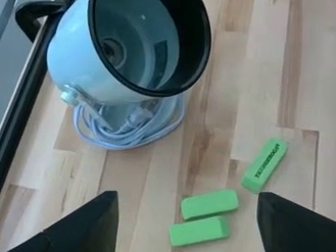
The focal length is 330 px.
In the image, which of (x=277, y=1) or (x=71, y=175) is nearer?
(x=71, y=175)

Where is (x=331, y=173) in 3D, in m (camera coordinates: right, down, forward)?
(0.165, 0.049, 0.335)

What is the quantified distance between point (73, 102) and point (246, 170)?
0.191 m

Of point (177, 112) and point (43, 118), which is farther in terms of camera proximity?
point (43, 118)

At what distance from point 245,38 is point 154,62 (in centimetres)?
13.8

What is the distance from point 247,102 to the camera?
0.388 metres

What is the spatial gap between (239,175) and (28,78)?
0.314m

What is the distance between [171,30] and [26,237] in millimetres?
283

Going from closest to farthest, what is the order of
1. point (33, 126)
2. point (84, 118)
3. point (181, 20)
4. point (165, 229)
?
point (181, 20)
point (165, 229)
point (84, 118)
point (33, 126)

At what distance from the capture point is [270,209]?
0.095m

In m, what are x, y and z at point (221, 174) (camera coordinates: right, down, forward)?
(0.058, 0.053, 0.358)

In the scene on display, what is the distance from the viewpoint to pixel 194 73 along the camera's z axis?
27.3 cm

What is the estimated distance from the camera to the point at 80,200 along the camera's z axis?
14.95 inches

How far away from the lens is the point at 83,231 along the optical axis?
0.074 m

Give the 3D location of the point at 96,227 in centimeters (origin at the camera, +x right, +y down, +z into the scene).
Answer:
(-1.8, 2.5, 7.9)

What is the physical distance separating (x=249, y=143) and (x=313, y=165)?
6.9 cm

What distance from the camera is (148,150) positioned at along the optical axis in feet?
1.276

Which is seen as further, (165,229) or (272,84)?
(272,84)

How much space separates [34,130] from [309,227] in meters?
0.413

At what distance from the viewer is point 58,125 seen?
42.9 centimetres

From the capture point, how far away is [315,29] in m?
0.410

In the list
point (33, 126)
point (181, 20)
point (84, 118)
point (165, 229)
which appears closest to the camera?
point (181, 20)

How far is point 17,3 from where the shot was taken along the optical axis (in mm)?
1940
